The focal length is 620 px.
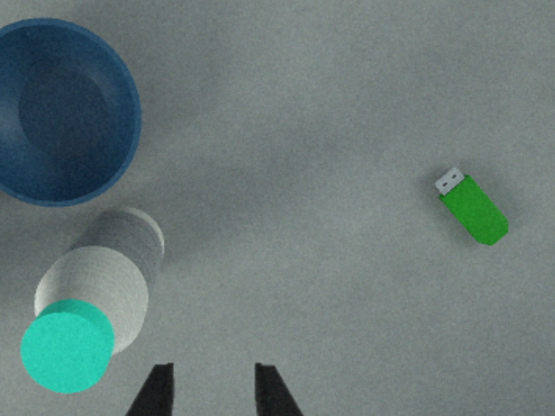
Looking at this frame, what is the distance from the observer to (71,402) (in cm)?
35.5

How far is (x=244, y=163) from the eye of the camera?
0.337 metres

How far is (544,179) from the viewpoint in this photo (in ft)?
1.165

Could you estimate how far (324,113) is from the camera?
33.6 cm

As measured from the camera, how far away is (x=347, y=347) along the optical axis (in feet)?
1.196

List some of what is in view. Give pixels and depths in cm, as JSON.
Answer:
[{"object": "plug", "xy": [471, 207], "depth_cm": 34.7}, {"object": "bowl", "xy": [49, 113], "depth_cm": 31.7}, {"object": "bottle", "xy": [93, 301], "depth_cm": 21.7}]

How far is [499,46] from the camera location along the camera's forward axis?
33.8 cm
